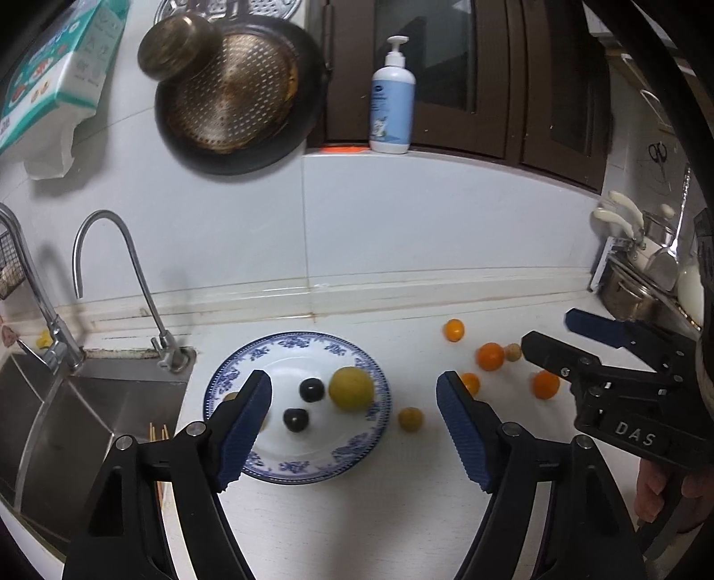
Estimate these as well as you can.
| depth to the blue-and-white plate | 0.261 m. |
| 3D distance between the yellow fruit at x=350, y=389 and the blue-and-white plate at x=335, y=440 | 0.057 m. |
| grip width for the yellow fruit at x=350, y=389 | 0.048 m. |
